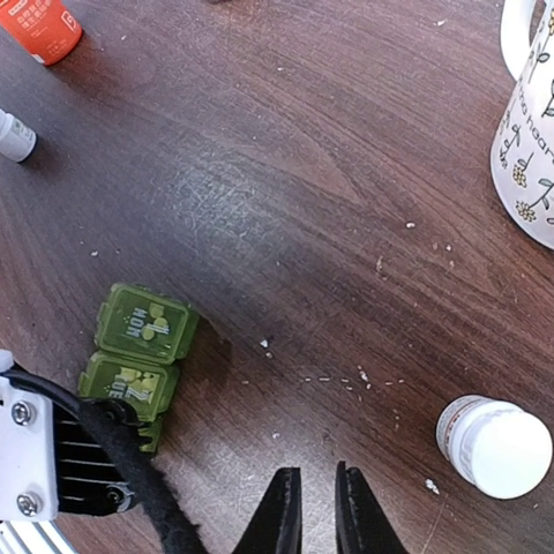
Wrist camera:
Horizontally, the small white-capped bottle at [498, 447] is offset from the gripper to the right.
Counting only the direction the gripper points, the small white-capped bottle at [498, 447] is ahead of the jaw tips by 1 cm.
